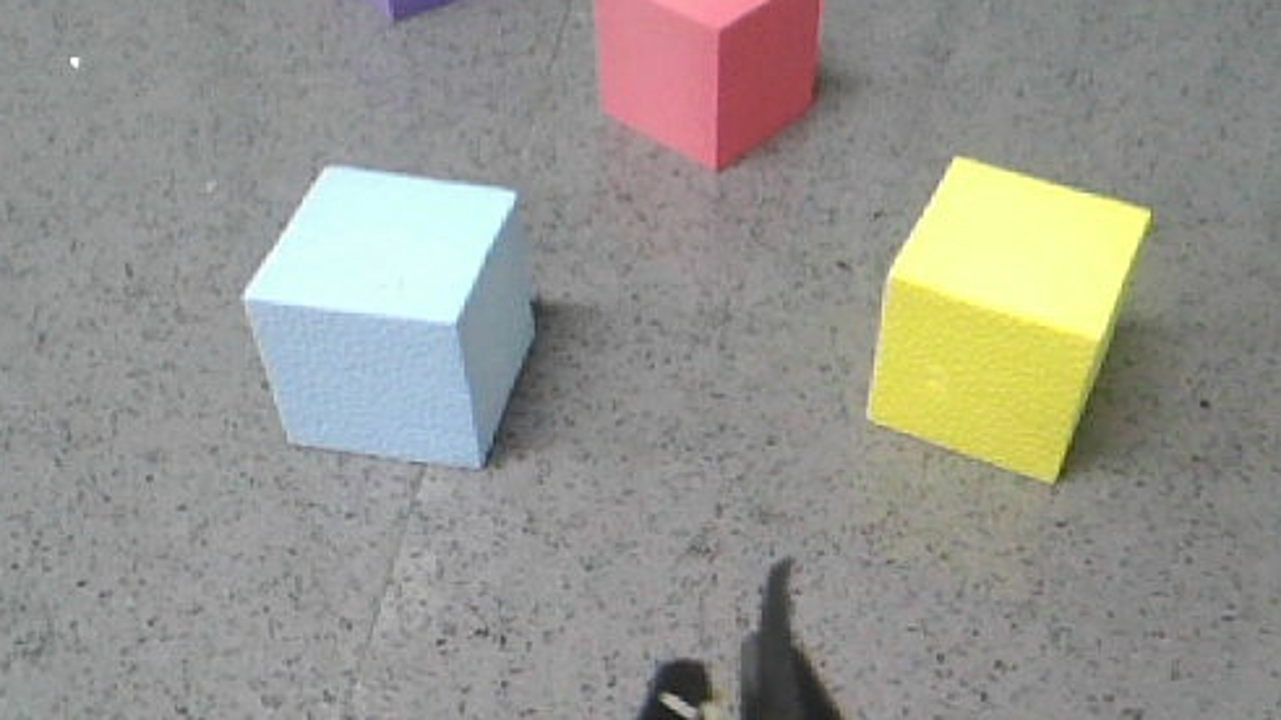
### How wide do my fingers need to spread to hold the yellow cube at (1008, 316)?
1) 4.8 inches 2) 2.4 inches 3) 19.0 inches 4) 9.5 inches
2)

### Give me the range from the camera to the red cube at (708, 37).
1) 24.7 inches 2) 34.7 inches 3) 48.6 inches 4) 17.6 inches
4)

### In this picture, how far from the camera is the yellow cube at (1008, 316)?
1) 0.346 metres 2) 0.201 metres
1)

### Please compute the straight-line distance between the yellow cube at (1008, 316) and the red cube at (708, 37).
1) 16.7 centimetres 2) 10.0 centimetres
1)

